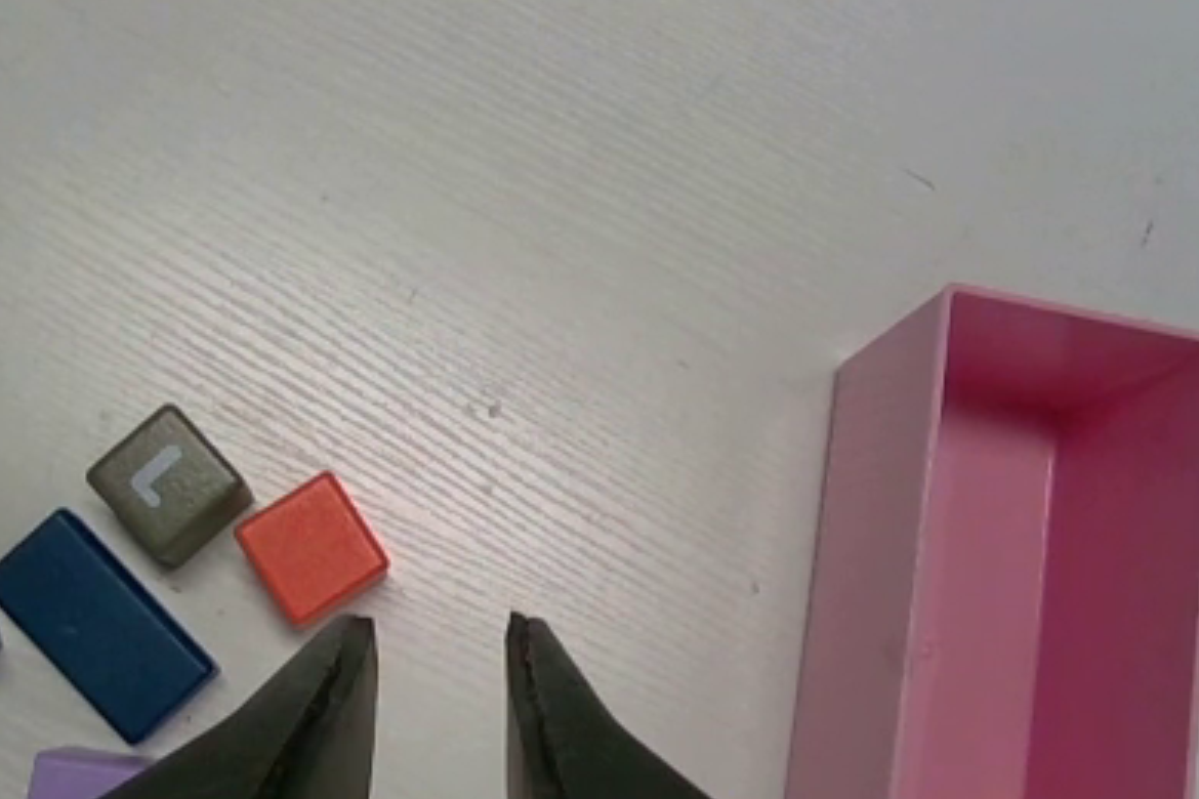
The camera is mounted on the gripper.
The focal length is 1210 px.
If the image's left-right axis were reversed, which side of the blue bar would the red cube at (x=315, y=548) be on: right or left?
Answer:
left
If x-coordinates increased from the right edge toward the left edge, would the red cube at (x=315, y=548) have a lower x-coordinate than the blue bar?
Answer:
yes
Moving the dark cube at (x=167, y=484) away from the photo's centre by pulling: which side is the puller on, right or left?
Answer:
left
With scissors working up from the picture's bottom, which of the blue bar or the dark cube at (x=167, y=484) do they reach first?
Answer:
the blue bar
